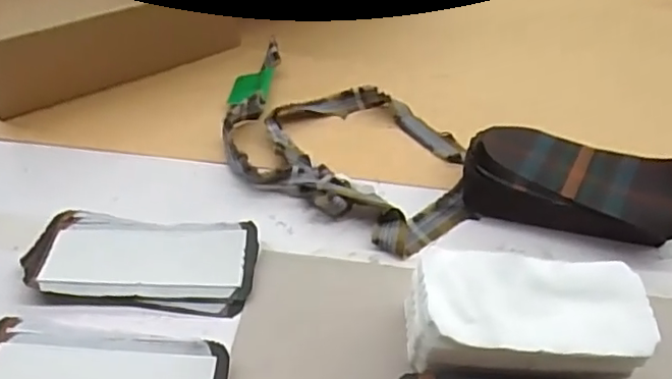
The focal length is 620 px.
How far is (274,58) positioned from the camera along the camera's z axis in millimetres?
663

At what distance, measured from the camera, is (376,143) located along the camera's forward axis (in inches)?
23.10

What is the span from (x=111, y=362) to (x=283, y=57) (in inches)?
14.75

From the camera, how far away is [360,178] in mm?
544

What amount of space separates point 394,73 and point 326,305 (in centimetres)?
30.4

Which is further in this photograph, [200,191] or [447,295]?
[200,191]

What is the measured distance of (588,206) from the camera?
0.486 m

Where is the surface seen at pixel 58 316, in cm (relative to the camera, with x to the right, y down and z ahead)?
(-19.9, 9.1, 44.3)

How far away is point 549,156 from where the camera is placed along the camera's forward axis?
0.523 metres

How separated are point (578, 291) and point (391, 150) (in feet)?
0.748

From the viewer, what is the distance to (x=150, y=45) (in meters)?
0.666

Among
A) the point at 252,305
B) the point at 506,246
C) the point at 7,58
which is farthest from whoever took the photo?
the point at 7,58

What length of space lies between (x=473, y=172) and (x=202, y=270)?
0.233 m

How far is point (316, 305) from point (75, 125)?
1.056ft

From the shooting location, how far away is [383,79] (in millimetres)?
658

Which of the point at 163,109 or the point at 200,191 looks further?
the point at 163,109

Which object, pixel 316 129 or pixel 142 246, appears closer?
pixel 142 246

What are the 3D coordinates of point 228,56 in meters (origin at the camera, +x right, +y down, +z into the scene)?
(-0.120, -0.149, 0.691)

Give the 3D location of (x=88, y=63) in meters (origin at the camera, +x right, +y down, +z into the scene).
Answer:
(-0.253, -0.129, 0.631)

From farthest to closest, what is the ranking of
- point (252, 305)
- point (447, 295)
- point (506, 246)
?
point (506, 246) > point (252, 305) > point (447, 295)

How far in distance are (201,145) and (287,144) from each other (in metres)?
0.094

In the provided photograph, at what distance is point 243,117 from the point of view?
23.56 inches

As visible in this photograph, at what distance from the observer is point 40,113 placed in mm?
621
